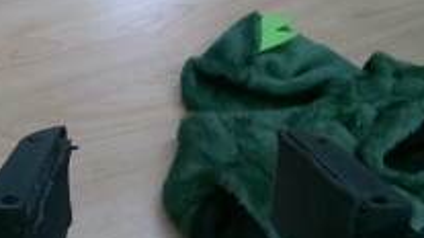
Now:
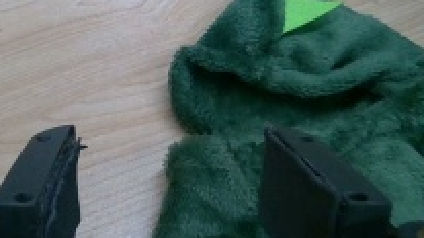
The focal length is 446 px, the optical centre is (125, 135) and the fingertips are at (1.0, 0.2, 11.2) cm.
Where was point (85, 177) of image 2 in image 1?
[119, 141]
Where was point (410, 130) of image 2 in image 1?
[342, 116]
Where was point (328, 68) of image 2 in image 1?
[290, 76]
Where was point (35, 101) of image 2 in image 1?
[87, 91]
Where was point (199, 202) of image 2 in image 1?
[200, 151]
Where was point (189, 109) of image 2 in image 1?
[194, 99]
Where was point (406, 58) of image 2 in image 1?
[345, 72]
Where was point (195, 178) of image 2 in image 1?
[197, 137]
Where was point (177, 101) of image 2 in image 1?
[185, 93]
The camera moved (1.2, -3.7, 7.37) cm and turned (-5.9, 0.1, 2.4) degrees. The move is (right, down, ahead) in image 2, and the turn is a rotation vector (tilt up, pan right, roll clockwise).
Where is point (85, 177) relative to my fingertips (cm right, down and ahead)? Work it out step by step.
In image 1: (119, 141)
Lens distortion: small
Without the rotation = (119, 141) rotated by (5.9, -0.1, -2.4) degrees = (117, 95)
Parallax in y = 95 - 177 = -82 px
Pixels from centre = 95 - 135 = -40 px
Depth = (focal length * move down - pixels from centre * move ahead) / parallax = (446 * (-3.7) - (-40) * 7.37) / (-82) = (-1650.2 - (-294.8)) / (-82) = -1355.4 / (-82) = 16.5 cm
Right of the camera = (x - centre x) * depth / focal length = (85 - 125) * 16.5 / 446 = -1.5 cm
Down from the camera = (y - centre y) * depth / focal length = (177 - 135) * 16.5 / 446 = 1.6 cm
Offset = (right, down, depth) - fingertips = (-1.5, 1.6, 16.5) - (1.0, 0.2, 11.2) = (-2.5, 1.4, 5.3) cm
Would the fingertips close on that exact spot? no
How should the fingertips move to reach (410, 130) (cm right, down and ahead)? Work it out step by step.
In image 1: (342, 116)
Lens distortion: small
Without the rotation = (342, 116) rotated by (5.9, -0.1, -2.4) degrees = (341, 60)
Parallax in y = 60 - 130 = -70 px
Pixels from centre = 60 - 135 = -75 px
Depth = (focal length * move down - pixels from centre * move ahead) / parallax = (446 * (-3.7) - (-75) * 7.37) / (-70) = (-1650.2 - (-552.75)) / (-70) = -1097.45 / (-70) = 15.7 cm
Right of the camera = (x - centre x) * depth / focal length = (410 - 125) * 15.7 / 446 = 10.0 cm
Down from the camera = (y - centre y) * depth / focal length = (130 - 135) * 15.7 / 446 = -0.2 cm
Offset = (right, down, depth) - fingertips = (10.0, -0.2, 15.7) - (1.0, 0.2, 11.2) = (9.0, -0.4, 4.5) cm
Would the fingertips close on that exact spot? no
